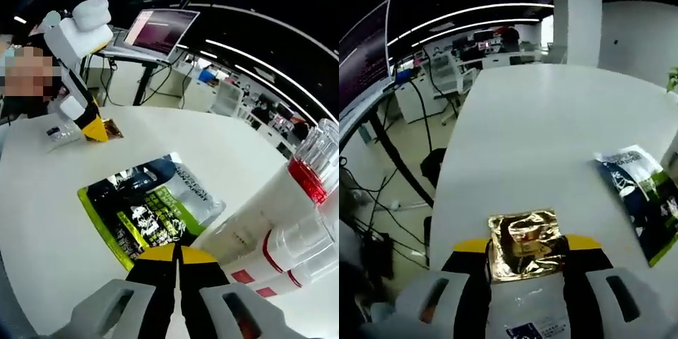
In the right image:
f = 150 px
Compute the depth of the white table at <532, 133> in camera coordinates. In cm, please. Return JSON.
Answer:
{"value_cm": 22.4}
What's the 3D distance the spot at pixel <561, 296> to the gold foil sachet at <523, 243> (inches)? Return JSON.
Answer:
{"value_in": 2.2}
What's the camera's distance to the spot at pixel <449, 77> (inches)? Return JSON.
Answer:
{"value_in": 54.8}
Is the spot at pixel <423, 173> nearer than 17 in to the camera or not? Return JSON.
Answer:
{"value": false}
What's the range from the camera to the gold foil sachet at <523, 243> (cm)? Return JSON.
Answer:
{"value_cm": 11.0}
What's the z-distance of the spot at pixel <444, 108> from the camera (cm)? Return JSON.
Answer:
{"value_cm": 228.0}
